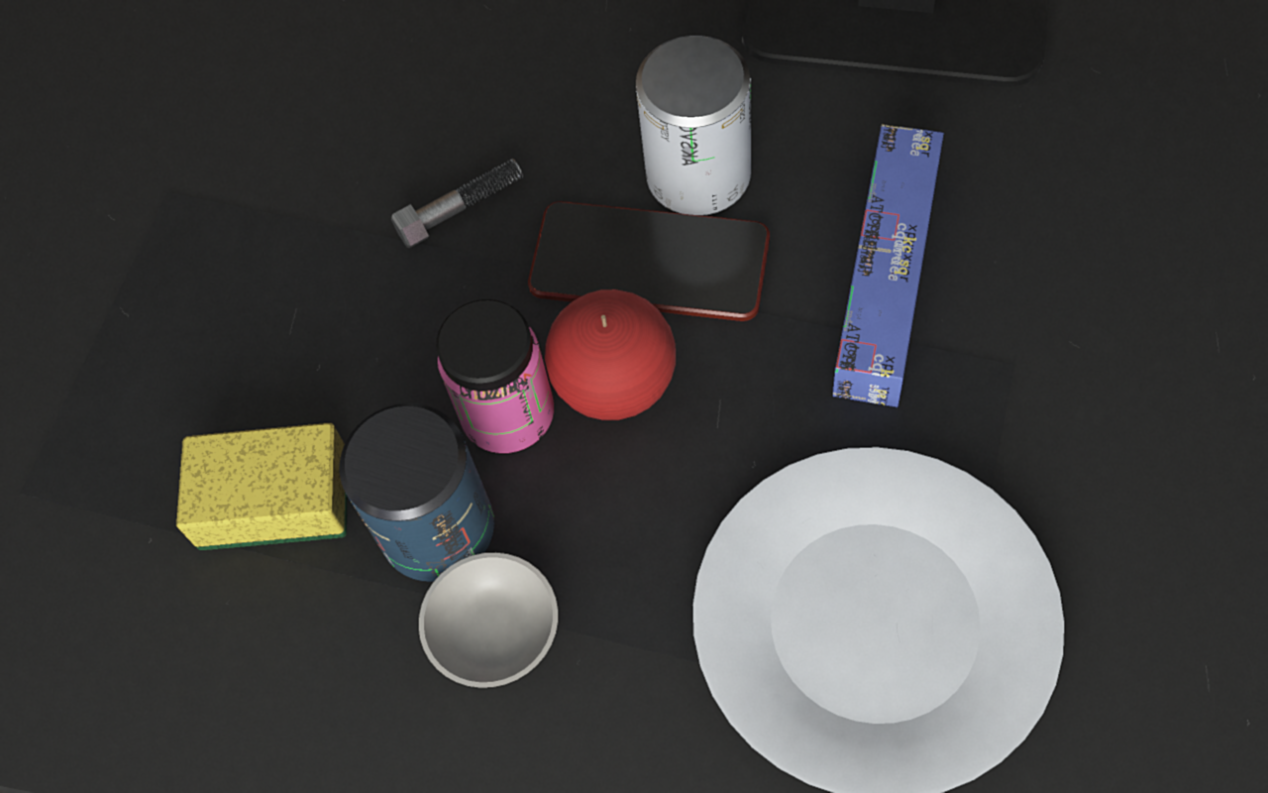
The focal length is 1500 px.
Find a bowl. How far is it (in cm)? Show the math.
Position in the image: (487, 620)
Edges: (419, 620), (557, 620)
Size in pixels = 557 - 419 = 138 px
Physical size ~ 8.3 cm
Depth = focal length * physical size / size in pixels = 1500 * 8.3 / 138 = 90.2 cm
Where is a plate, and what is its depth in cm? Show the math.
Position in the image: (878, 623)
Edges: (693, 620), (1063, 620)
Size in pixels = 1063 - 693 = 370 px
Physical size ~ 21.8 cm
Depth = focal length * physical size / size in pixels = 1500 * 21.8 / 370 = 88.4 cm
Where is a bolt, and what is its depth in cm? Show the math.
Position in the image: (452, 203)
Edges: (397, 232), (519, 167)
Size in pixels = sqrt((519 - 397)**2 + (232 - 167)**2) = 138 px
Physical size ~ 9.8 cm
Depth = focal length * physical size / size in pixels = 1500 * 9.8 / 138 = 106.5 cm
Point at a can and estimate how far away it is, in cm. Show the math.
Position in the image: (417, 489)
Edges: (362, 520), (471, 459)
Size in pixels = sqrt((471 - 362)**2 + (520 - 459)**2) = 125 px
Physical size ~ 7.1 cm
Depth = focal length * physical size / size in pixels = 1500 * 7.1 / 125 = 85.2 cm
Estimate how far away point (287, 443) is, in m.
0.949
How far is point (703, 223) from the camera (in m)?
1.039
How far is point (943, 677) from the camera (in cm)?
88.8
